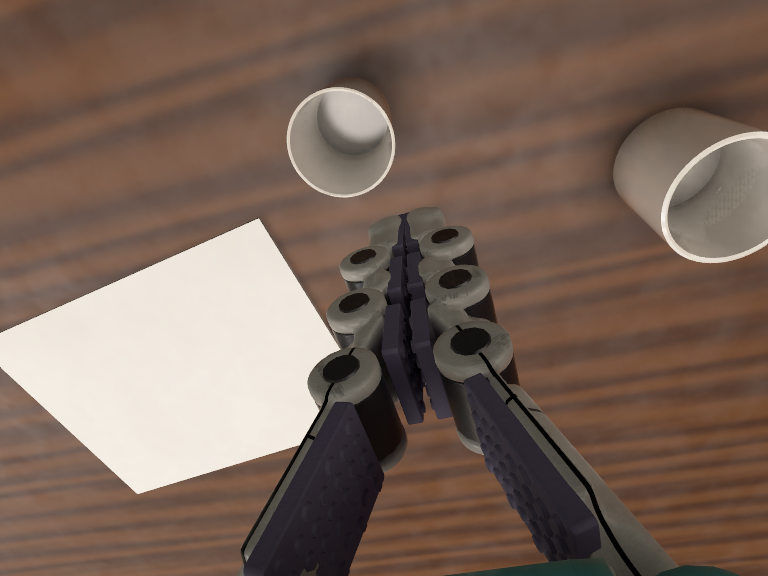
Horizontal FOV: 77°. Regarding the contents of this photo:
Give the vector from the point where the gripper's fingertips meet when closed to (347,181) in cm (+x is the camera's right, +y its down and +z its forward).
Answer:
(-3.5, -7.0, 19.6)

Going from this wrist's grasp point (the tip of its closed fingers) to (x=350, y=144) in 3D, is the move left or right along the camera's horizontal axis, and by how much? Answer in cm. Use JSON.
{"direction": "left", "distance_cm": 3.6}

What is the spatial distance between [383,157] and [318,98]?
0.217ft

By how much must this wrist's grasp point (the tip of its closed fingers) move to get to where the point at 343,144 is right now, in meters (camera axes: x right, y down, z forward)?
(-0.042, -0.109, 0.240)

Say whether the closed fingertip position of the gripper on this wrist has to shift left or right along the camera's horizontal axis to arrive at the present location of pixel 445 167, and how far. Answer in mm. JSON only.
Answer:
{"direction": "right", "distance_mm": 43}

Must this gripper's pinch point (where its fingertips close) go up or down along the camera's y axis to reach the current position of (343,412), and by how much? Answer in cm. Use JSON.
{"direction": "down", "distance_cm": 2.9}

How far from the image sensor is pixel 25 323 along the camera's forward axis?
1.639ft

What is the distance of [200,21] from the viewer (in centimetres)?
35.6

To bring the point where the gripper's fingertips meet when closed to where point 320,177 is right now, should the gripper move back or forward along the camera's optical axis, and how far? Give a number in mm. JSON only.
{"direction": "forward", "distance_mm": 189}

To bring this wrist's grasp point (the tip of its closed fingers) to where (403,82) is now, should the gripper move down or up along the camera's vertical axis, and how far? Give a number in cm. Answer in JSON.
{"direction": "up", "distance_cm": 15.2}

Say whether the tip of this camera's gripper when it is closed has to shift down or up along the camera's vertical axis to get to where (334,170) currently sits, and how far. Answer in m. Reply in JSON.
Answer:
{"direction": "up", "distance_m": 0.081}

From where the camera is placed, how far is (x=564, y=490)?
0.202 feet

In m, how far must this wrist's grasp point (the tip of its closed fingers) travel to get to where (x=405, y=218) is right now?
0.016

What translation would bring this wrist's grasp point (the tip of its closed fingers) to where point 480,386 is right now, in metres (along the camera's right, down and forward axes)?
(0.007, 0.024, -0.068)

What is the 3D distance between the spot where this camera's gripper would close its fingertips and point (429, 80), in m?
0.271

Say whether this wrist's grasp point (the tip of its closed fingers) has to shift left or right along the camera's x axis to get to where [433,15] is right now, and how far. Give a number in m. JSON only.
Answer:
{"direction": "right", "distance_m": 0.027}

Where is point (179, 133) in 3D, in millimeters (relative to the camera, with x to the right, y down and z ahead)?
(-170, -128, 398)

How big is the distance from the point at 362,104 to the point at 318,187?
93mm

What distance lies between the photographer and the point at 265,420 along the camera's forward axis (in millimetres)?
559

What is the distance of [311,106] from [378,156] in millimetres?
60
